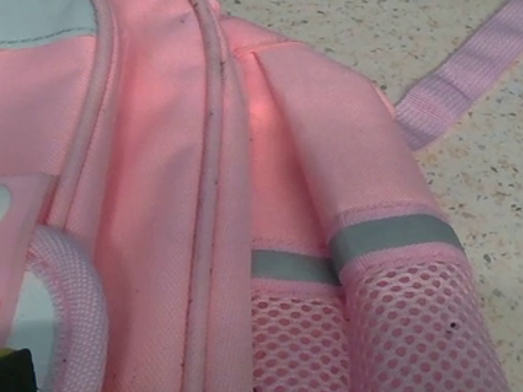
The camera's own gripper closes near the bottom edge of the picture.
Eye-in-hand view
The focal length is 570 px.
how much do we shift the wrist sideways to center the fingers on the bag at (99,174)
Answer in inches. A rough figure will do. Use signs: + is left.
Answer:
2
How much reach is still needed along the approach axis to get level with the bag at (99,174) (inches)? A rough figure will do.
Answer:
2
